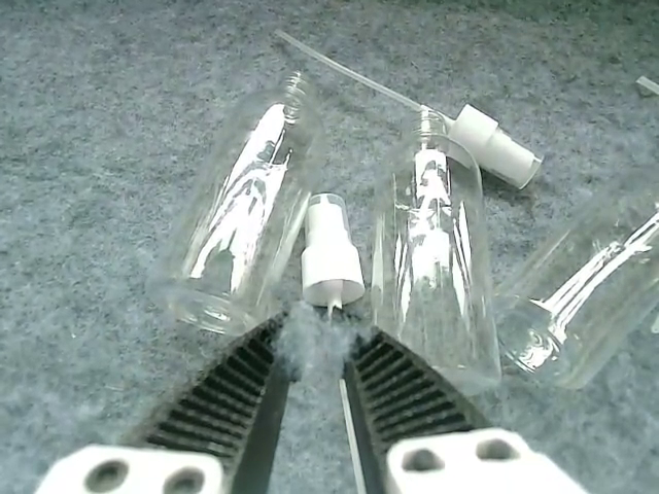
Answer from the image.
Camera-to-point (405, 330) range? Roughly 0.148 m.
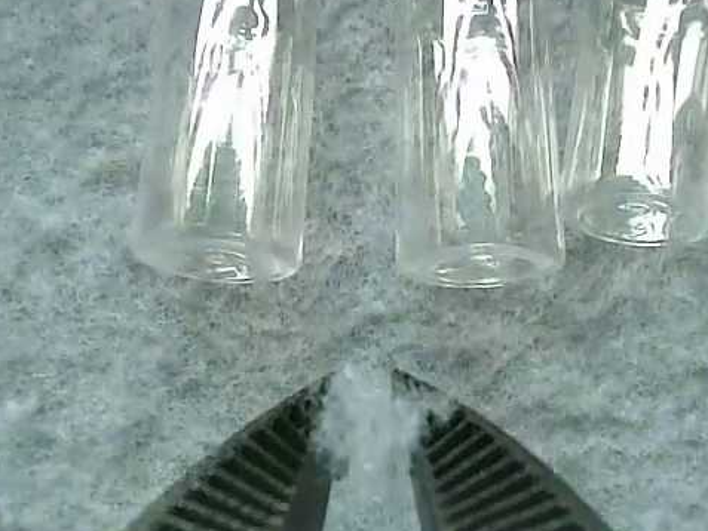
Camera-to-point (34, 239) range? Roughly 0.200 m.
